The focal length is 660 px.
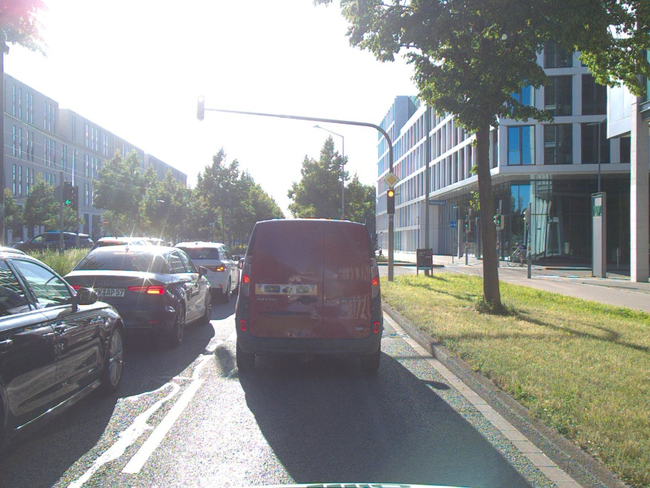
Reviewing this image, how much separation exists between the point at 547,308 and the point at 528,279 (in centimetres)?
1519

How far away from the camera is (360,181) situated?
7046 cm

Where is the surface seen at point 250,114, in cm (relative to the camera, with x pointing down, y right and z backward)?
(-441, -265, -2348)

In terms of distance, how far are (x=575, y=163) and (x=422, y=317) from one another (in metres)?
40.6

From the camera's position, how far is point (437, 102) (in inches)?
559

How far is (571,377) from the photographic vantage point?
6.88 m

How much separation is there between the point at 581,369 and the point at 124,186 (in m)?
67.9

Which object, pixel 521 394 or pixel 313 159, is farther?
pixel 313 159

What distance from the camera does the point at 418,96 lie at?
1536 centimetres

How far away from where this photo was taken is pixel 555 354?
841 cm

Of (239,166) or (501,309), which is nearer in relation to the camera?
(501,309)

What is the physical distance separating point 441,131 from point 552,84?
58100 mm

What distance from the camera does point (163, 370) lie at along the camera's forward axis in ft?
25.3

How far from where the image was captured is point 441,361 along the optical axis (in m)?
8.77

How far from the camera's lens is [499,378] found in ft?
22.9

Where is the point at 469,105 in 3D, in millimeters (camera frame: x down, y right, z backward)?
(-2713, 2973, -13487)

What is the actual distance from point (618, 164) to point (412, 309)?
4000 centimetres

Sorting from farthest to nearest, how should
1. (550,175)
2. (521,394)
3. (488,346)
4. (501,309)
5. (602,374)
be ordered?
1. (550,175)
2. (501,309)
3. (488,346)
4. (602,374)
5. (521,394)

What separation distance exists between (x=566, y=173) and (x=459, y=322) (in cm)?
4102

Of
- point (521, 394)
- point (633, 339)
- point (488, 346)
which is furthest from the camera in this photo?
point (633, 339)

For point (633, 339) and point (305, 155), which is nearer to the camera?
point (633, 339)

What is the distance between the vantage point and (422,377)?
7629mm

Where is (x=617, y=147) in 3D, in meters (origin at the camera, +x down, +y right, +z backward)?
(-6.69, 21.40, -47.94)
